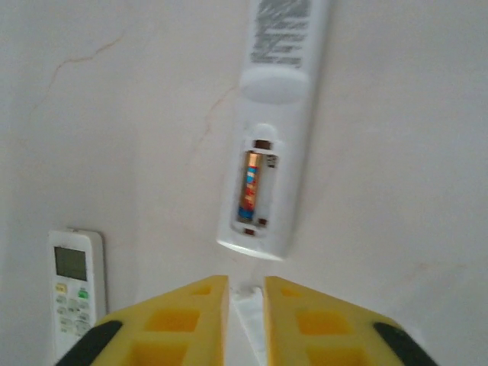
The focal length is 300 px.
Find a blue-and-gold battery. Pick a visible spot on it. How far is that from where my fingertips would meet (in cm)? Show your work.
Where the fingertips would meet: pixel (246, 290), depth ≈ 9.4 cm
Blue-and-gold battery: pixel (253, 162), depth ≈ 18.8 cm
Forward = object depth - fingertip depth = 18.8 - 9.4 = 9.4 cm
Right of the fingertips ≈ 0.6 cm
Down from the fingertips ≈ -4.7 cm
Total distance = √(forward² + right² + down²) = √(9.4² + 0.6² + (-4.7)²) = 10.5 cm
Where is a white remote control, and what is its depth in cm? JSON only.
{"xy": [75, 251], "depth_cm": 25.5}
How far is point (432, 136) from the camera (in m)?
0.17
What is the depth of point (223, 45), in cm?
20.8
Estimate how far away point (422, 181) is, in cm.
17.2
